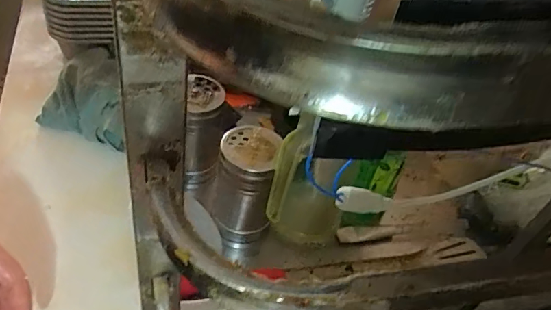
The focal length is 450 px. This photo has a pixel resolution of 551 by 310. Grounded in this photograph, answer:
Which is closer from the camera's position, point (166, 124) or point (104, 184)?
point (166, 124)

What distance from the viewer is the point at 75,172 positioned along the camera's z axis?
1.628 ft

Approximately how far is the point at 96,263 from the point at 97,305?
0.147 feet

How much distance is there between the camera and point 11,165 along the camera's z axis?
1.648 feet

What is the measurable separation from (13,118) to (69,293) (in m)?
0.273

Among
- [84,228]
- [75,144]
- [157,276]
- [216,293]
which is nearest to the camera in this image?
[216,293]

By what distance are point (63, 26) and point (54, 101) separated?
0.122m

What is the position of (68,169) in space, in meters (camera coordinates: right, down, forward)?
(-0.239, 0.016, 0.500)

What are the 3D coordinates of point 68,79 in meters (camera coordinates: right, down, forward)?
(-0.267, -0.098, 0.561)

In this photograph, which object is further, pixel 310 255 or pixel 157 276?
pixel 310 255

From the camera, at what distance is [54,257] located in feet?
1.384

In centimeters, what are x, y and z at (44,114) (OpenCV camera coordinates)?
(-28.8, -5.1, 53.7)

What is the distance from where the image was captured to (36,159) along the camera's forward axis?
51.1cm

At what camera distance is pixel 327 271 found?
46.2 cm

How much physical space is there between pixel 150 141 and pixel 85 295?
0.282 meters

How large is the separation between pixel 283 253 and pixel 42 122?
13.34 inches

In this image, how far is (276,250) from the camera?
46.1cm

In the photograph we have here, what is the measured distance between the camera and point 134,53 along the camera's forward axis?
153mm

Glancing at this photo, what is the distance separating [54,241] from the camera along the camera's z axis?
433 millimetres

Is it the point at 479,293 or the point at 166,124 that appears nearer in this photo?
the point at 166,124

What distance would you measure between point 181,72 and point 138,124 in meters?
0.031

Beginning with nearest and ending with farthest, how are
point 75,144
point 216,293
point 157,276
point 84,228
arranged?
point 216,293 < point 157,276 < point 84,228 < point 75,144

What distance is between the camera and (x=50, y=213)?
45.3 cm
